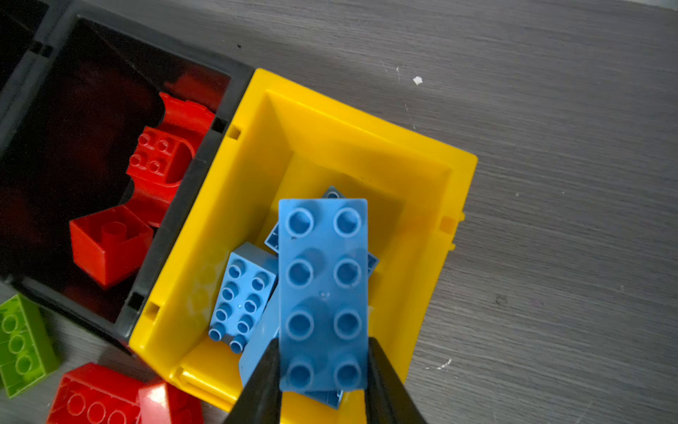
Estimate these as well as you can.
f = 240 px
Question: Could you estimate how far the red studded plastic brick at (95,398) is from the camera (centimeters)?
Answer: 16.8 cm.

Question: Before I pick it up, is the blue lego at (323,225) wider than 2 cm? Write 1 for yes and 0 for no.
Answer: 1

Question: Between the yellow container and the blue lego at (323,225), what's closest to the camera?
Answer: The blue lego.

